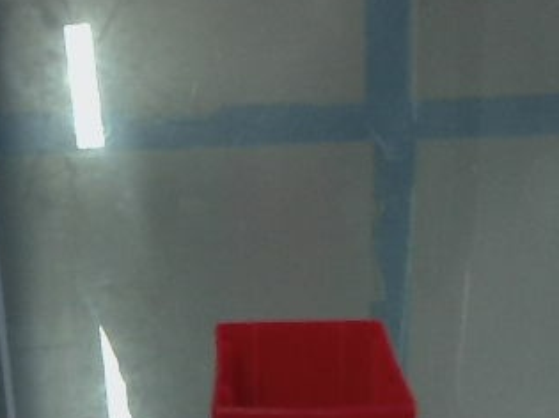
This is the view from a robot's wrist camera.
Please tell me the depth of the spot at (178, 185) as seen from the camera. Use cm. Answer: approx. 19.3 cm
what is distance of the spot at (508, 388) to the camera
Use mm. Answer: approx. 215 mm
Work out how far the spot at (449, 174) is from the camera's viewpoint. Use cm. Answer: approx. 19.7 cm
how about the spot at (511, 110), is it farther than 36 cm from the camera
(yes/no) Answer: no
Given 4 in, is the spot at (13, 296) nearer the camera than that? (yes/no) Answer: no
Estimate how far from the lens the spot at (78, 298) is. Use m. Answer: approx. 0.200 m
